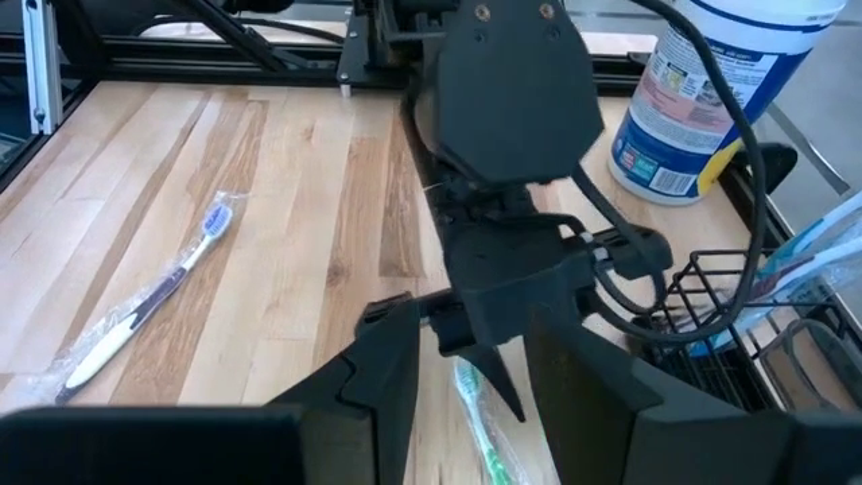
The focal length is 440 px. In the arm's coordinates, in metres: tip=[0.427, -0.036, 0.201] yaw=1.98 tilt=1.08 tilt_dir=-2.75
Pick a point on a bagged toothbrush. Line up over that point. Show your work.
Bagged toothbrush: pixel (468, 385)
Spot straight below the gripper: below the image
Gap right in the image: about 0.024 m
Gap up in the image: about 0.071 m
Image right, in the arm's axes = (cos(yaw), sin(yaw)) = (cos(1.98), sin(1.98)) = (-0.398, 0.917)
Image up, in the arm's axes = (-sin(yaw), cos(yaw)) = (-0.917, -0.398)
Move = gap right * image right + gap up * image up = 0.024 * (-0.398, 0.917) + 0.071 * (-0.917, -0.398) = (-0.075, -0.006) m
New position = tip + move = (0.427, -0.036) + (-0.075, -0.006) = (0.352, -0.042) m
Length of the move = sqrt((-0.075)^2 + (-0.006)^2) = 0.075 m
Lined up already (within 0.02 m)? 0.075 >= 0.02, so no
